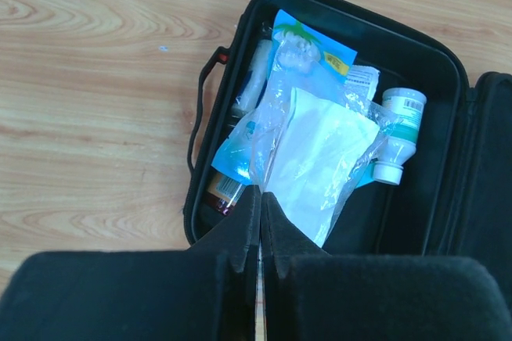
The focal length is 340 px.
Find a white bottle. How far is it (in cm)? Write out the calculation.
Pixel: (403, 100)
Edge pixels: (393, 184), (405, 88)
Apparent size = √((405 − 393)² + (184 − 88)²) = 97 px
Real size ≈ 10.1 cm
Distance from the camera = focal length × real size ÷ apparent size = 340 × 10.1 ÷ 97 = 35.4 cm
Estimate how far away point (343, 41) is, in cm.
35.6
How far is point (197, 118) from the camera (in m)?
0.36
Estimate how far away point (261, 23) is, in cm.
31.5
